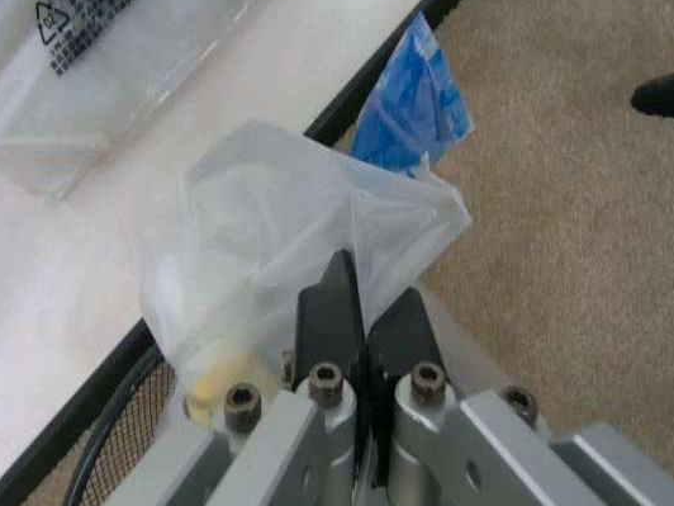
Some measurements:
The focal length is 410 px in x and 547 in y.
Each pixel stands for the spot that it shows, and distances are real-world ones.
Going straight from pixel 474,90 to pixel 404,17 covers 4.5 inches.
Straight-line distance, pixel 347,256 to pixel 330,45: 14.8 inches.
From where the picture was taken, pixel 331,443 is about 3.3 inches away.
